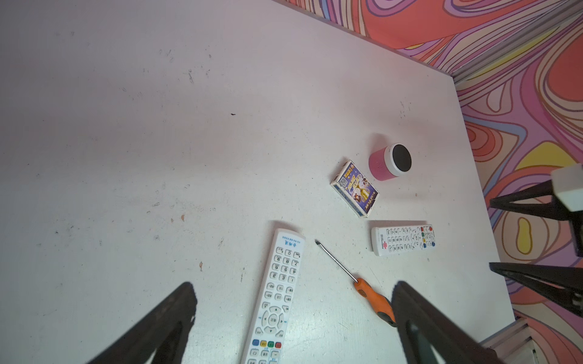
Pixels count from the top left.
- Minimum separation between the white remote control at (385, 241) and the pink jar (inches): 3.5
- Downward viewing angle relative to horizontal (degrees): 62
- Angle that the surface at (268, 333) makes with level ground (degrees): 3
